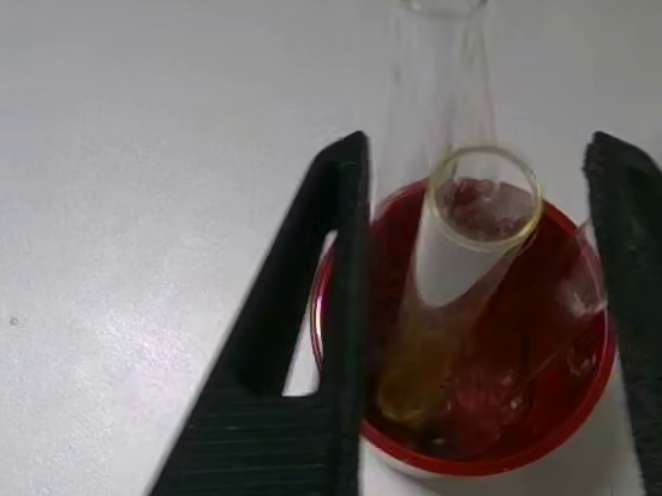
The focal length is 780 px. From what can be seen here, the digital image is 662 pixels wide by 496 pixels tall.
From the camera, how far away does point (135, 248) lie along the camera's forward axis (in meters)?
0.320

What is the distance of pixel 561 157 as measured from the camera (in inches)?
12.61

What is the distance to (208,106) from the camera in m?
0.340

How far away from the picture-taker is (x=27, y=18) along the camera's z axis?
0.361 metres

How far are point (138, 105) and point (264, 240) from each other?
8.5 cm

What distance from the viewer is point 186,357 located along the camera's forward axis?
0.997ft

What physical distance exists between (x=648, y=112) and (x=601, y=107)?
2.1 centimetres

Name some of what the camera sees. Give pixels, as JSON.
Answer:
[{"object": "emptied tube", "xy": [458, 261]}, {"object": "cup", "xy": [482, 458]}]

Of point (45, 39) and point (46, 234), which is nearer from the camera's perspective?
point (46, 234)

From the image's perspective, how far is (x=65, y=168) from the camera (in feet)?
1.095

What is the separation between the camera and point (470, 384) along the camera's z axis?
0.857ft

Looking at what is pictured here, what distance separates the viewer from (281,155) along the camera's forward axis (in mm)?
329

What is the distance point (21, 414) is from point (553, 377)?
193 mm

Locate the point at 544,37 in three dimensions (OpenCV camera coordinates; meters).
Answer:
(0.098, -0.096, 0.340)

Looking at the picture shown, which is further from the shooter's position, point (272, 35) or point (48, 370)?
point (272, 35)

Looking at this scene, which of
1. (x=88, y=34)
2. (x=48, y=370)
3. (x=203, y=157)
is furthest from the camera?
(x=88, y=34)

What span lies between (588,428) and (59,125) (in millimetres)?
248

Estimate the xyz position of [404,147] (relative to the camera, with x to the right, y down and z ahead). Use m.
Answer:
(0.032, -0.043, 0.323)
